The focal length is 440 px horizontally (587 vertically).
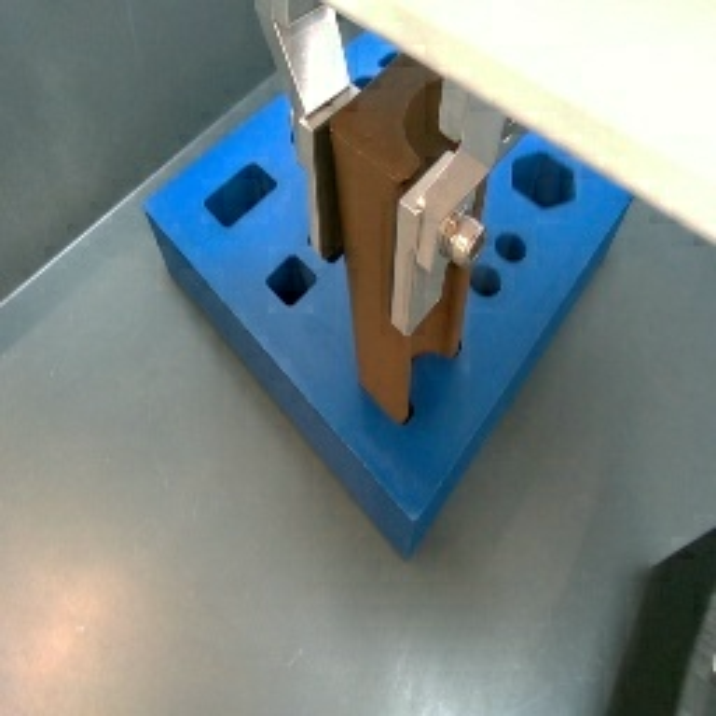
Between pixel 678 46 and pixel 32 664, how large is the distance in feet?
0.966

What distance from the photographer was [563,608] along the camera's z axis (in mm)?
219

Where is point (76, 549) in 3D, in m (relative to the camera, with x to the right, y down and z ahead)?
(-0.150, 0.079, 0.238)

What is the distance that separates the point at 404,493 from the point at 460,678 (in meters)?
0.076

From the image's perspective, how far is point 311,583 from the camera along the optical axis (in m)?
0.227

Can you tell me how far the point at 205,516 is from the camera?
244 mm

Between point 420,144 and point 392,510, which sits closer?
point 420,144

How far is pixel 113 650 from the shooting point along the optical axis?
8.52 inches

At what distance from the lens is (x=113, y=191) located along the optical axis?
0.354 m

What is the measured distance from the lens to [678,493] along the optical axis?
24.2cm

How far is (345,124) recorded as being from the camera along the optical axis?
0.400ft

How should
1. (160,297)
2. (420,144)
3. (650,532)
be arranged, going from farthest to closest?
(160,297) > (650,532) > (420,144)

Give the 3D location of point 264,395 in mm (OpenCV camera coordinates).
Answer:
(-54, 18, 276)

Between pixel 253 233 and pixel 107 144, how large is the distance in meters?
0.165

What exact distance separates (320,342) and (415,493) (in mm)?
78

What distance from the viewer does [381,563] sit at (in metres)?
0.231

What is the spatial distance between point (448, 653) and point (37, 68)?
37.4cm

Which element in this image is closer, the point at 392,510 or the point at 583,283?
the point at 392,510

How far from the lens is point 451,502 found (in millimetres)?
244

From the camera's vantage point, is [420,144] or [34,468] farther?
[34,468]

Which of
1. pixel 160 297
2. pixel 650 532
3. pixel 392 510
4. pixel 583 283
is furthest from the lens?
pixel 160 297

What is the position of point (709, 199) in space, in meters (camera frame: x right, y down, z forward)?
(0.049, -0.016, 0.059)

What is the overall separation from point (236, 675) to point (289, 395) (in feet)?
0.350
